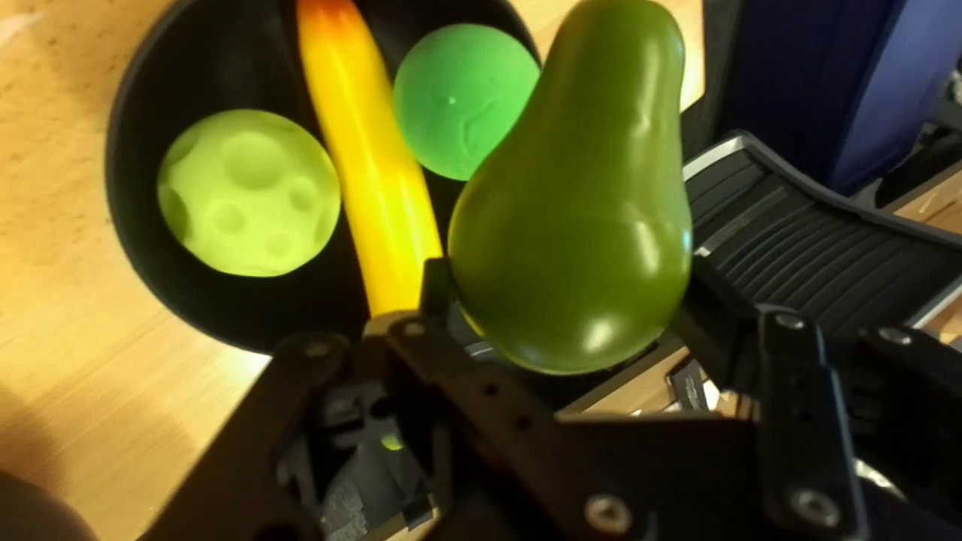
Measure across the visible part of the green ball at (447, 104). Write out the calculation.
Actual span ≈ 5.9 cm
Opposite edges: (411, 151), (505, 33)
Apparent span = √((505 − 411)² + (151 − 33)²) = 151 px
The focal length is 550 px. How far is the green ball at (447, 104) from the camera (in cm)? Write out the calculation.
Distance = focal length × actual span / apparent span = 550 × 5.9 / 151 = 21.5 cm
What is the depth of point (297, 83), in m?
0.235
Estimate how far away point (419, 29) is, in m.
0.246
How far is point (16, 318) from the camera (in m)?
0.232
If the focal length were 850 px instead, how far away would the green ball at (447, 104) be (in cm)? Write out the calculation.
Distance = focal length × actual span / apparent span = 850 × 5.9 / 151 = 33.2 cm
